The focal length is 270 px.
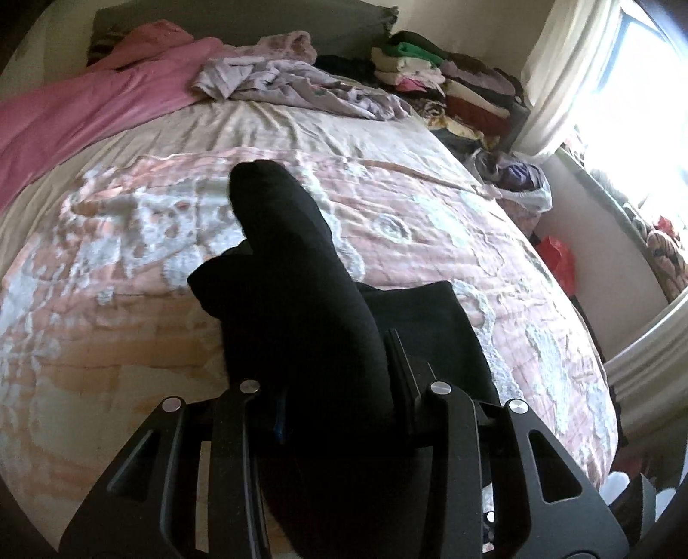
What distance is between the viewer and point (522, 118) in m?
1.227

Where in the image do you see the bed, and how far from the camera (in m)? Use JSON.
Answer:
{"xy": [129, 327], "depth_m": 0.182}

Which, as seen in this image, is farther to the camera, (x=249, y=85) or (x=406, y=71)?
(x=406, y=71)

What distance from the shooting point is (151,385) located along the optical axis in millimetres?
161

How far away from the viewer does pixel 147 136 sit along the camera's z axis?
0.412m

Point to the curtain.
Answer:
(559, 78)

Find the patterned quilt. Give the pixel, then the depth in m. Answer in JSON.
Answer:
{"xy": [430, 224], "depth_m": 0.415}

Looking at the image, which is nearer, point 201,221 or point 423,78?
point 201,221

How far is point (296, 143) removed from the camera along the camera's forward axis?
489mm

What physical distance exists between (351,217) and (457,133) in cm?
139.4

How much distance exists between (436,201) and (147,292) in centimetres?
48.8

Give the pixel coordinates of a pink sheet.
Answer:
(78, 108)

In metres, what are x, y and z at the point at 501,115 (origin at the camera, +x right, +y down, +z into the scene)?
(1.023, -1.025, 1.259)

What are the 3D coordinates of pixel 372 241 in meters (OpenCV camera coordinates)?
(0.038, -0.043, 0.345)

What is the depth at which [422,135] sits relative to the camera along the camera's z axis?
0.766 metres

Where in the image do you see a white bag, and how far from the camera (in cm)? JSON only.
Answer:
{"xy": [529, 189], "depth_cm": 115.1}

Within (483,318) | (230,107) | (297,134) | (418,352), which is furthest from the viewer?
(230,107)

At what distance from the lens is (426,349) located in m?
0.234

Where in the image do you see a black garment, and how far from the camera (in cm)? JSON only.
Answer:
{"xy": [297, 280], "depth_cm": 10.4}

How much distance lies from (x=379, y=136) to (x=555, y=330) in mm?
621

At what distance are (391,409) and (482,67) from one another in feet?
6.594

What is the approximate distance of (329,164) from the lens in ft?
1.511

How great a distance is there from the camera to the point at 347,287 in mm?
107
